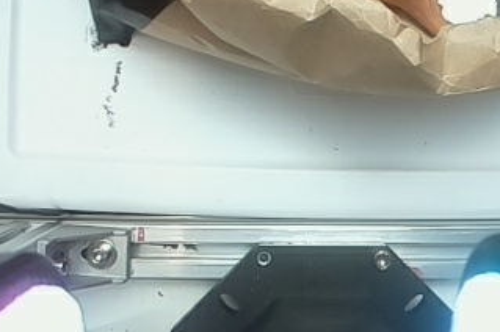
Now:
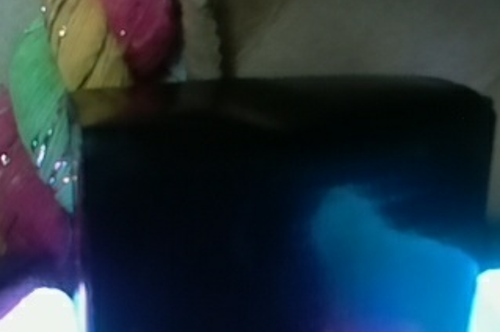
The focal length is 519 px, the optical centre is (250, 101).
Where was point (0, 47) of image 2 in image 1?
out of view
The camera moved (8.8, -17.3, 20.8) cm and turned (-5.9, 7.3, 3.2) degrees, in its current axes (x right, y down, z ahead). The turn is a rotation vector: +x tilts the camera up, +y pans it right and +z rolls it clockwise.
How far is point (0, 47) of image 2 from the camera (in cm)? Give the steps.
In image 1: out of view, so can't triangulate
Estimated depth ≈ 6.9 cm
